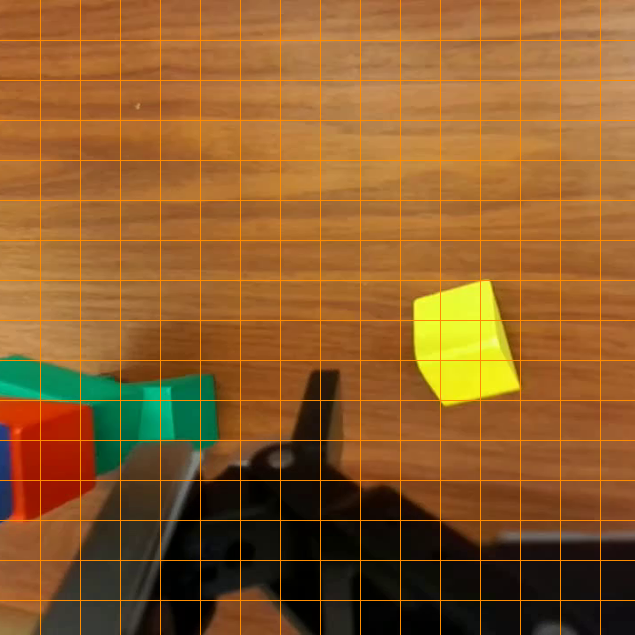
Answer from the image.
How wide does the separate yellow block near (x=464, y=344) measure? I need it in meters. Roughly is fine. 0.03
